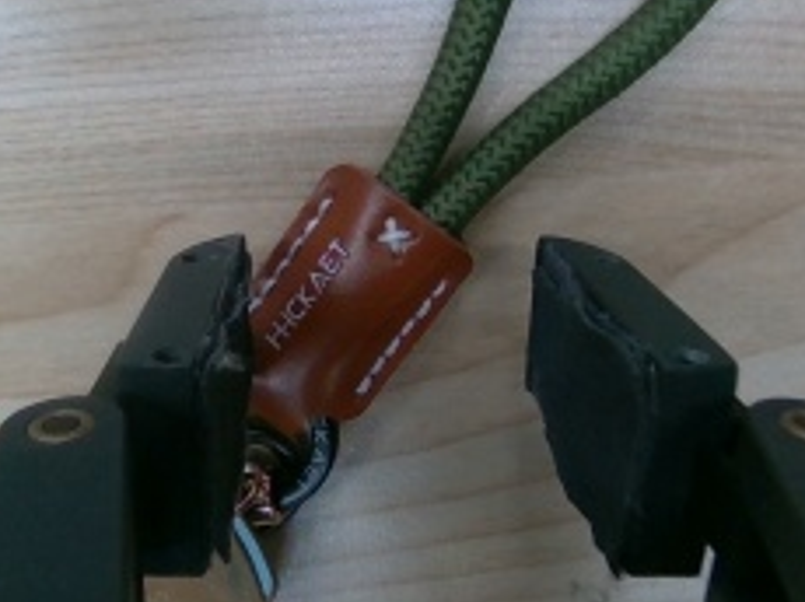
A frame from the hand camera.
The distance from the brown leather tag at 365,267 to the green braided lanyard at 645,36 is 2 inches.
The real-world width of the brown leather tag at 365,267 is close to 1 inch.
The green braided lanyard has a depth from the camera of 4 inches.
